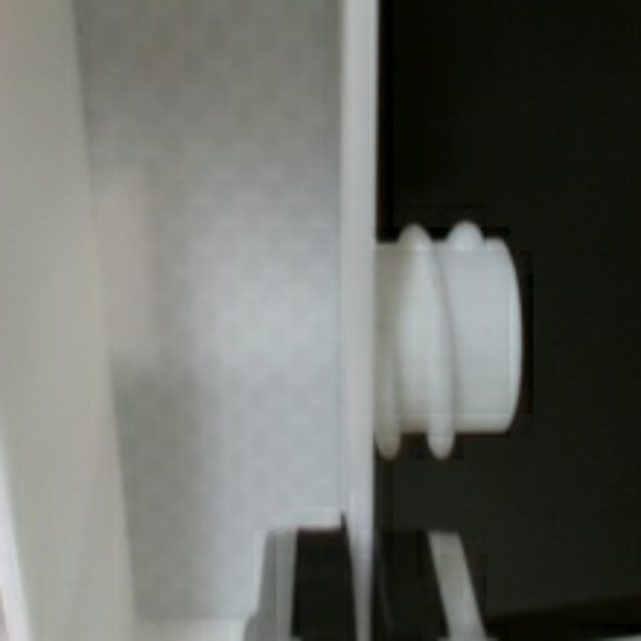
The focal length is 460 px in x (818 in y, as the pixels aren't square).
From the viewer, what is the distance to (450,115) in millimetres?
119

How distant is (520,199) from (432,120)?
0.027 metres

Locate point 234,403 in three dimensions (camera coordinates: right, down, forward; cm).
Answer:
(-2.3, 1.2, 12.2)

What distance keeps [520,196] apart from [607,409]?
47mm

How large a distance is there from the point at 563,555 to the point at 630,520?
21 millimetres

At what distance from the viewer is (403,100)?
0.118m

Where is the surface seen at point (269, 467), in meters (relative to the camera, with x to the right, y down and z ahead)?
(-0.014, 0.022, 0.125)

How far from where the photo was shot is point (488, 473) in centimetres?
13.8

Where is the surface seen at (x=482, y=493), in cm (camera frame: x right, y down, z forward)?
(4.9, 3.0, 13.9)

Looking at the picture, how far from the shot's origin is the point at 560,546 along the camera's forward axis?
14.3cm

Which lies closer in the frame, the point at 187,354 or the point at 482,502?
the point at 187,354

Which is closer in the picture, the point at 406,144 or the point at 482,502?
the point at 406,144

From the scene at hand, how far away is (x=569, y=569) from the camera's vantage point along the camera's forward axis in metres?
0.145

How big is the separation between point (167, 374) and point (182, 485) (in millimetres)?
18

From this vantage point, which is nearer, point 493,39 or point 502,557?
point 493,39

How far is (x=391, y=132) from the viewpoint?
11.9 cm

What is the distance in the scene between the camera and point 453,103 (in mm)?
118

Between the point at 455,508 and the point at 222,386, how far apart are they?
0.073 meters

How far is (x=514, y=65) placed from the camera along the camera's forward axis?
117 millimetres

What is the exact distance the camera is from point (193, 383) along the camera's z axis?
0.121 meters
